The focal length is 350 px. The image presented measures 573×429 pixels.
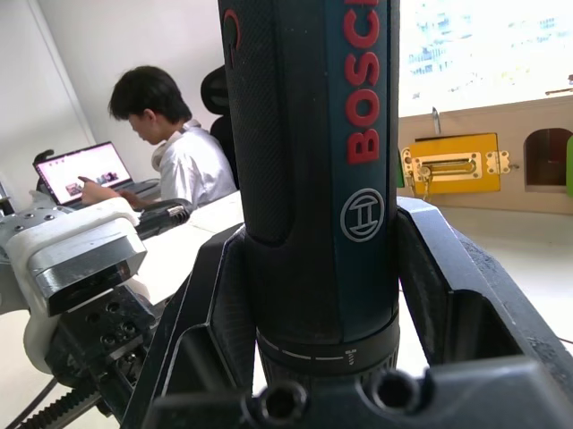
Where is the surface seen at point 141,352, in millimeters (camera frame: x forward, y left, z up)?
(167, 70, -67)

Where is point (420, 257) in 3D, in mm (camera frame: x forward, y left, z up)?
(67, -26, -9)

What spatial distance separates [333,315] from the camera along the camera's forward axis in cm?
7.6

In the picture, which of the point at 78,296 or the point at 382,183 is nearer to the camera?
the point at 382,183

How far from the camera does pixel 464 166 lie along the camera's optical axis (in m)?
0.419

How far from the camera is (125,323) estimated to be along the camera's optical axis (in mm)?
166

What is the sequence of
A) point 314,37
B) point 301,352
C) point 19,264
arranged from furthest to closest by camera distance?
point 19,264 → point 301,352 → point 314,37

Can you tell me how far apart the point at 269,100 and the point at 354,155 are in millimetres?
19

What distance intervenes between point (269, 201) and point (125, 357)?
13.6 centimetres

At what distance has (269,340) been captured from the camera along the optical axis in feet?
0.279

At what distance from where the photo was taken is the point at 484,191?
41.6 centimetres

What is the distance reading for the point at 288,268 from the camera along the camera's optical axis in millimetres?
74

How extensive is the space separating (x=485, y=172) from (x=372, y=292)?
15.74 inches

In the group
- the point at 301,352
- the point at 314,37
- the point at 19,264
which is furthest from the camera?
the point at 19,264

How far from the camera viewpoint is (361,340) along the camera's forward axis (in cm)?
7.9

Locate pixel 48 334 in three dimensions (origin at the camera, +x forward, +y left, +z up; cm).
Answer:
(16.7, 11.5, -5.9)

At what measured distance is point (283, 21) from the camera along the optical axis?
5.8cm

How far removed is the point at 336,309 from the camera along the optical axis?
0.246ft

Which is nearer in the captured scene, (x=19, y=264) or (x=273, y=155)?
(x=273, y=155)

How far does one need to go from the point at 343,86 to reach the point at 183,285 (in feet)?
0.163

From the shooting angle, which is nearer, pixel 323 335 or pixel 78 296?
pixel 323 335
